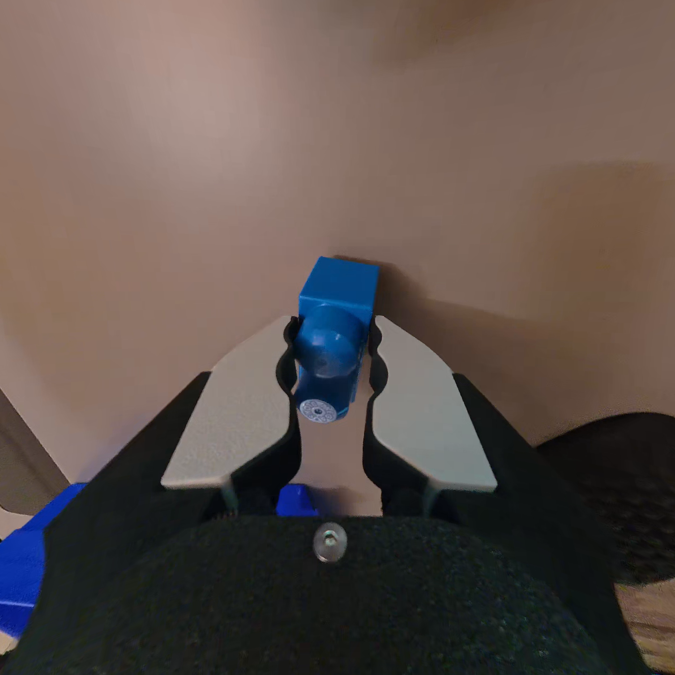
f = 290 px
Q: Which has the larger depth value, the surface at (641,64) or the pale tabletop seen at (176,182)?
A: pale tabletop seen at (176,182)
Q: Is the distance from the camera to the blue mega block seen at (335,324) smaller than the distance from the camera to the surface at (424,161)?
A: yes
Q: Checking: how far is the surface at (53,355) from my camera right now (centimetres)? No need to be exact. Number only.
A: 22
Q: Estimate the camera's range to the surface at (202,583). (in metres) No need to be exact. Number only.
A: 0.04
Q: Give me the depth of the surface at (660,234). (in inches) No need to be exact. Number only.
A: 5
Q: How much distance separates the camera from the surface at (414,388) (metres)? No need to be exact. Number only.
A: 0.09
